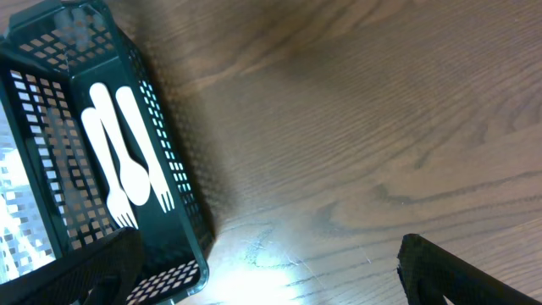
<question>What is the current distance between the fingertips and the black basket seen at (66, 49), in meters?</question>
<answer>approx. 0.337 m</answer>
